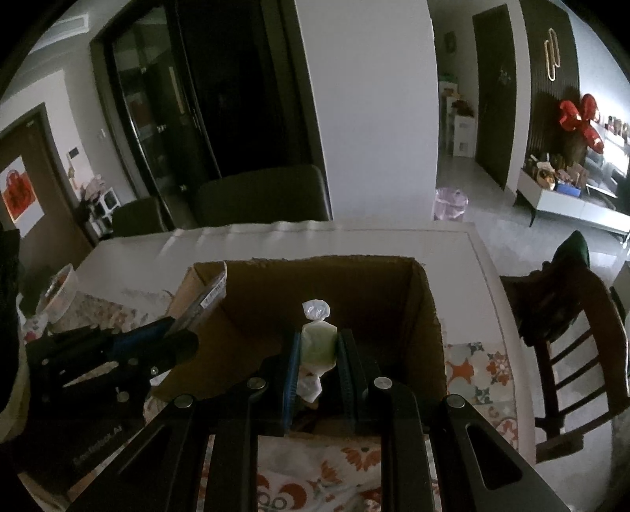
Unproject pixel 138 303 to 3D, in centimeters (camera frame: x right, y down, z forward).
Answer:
(-41.8, 7.3, 44.6)

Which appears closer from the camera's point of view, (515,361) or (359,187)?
(515,361)

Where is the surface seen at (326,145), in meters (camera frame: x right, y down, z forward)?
(0.037, -0.632, 1.111)

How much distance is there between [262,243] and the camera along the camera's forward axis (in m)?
0.517

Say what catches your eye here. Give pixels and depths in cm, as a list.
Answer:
- wrapped green candy [318,343]: 11.3 cm
- open box [425,315]: 17.4 cm

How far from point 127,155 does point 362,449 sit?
7.103ft

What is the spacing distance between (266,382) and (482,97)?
343.6 centimetres

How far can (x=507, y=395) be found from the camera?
21.0 cm

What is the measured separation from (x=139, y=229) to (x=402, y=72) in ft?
4.207

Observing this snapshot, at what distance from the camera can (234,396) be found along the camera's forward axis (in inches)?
2.68

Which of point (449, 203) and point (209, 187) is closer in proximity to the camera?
point (209, 187)

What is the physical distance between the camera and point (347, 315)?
0.871ft

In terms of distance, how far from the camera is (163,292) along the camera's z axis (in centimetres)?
45.8

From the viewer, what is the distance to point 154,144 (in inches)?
51.69

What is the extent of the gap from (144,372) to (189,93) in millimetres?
1612

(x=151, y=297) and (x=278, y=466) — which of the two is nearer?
(x=278, y=466)

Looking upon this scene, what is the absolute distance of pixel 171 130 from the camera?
4.065ft

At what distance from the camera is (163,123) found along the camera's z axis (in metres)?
1.197
